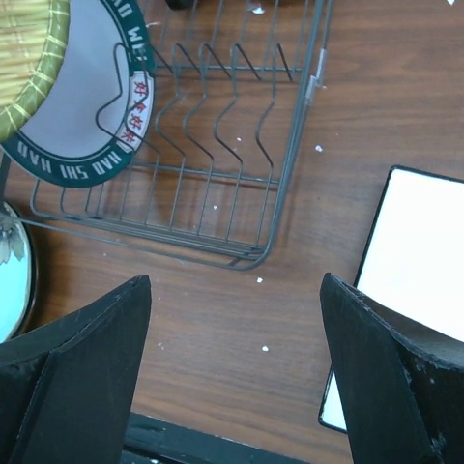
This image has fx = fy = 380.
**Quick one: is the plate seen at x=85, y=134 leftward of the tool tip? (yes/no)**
yes

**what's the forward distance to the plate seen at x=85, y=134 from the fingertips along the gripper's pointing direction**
0.211 meters

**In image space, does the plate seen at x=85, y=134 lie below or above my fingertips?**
above

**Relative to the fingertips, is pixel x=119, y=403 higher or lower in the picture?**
lower

